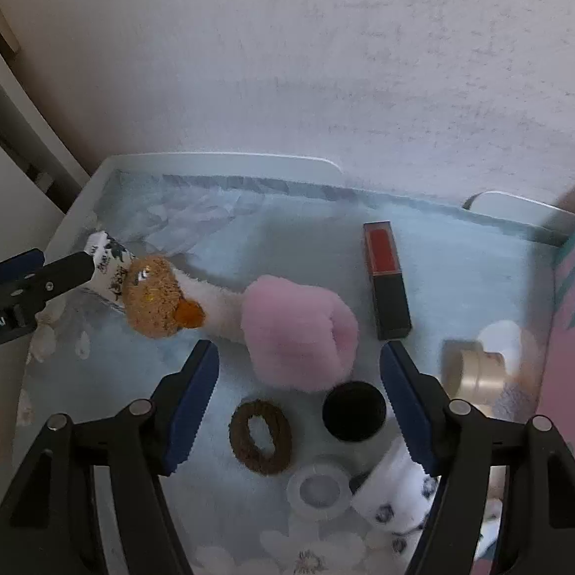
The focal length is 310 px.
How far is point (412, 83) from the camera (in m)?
0.156
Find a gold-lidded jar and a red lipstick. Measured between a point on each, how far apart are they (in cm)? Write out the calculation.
Gold-lidded jar: at (478, 370), depth ≈ 15.6 cm
Red lipstick: at (386, 278), depth ≈ 20.7 cm
Offset across the image ≈ 7.4 cm
Depth offset = 20.7 − 15.6 = 5.1 cm
Total distance = √(offset across the image² + depth offset²) = √(7.4² + 5.1²) = 9.0 cm
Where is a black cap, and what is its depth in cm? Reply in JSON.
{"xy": [354, 410], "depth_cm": 15.8}
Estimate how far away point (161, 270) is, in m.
0.205
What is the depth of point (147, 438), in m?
0.065
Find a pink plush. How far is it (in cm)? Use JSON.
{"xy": [300, 335], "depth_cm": 15.1}
